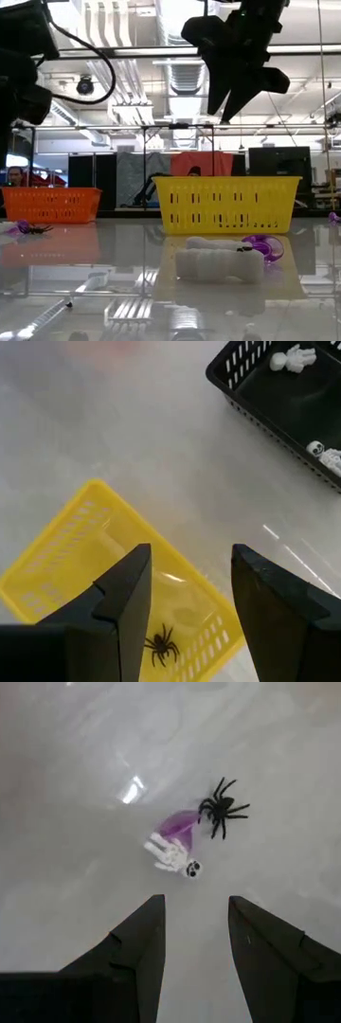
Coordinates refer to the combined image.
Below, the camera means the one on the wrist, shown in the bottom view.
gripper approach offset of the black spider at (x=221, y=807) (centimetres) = 8
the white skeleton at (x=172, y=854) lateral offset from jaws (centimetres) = 1 left
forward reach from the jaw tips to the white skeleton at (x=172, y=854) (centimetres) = 6
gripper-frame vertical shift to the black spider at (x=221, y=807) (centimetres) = 2 up
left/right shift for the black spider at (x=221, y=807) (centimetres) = 2 right
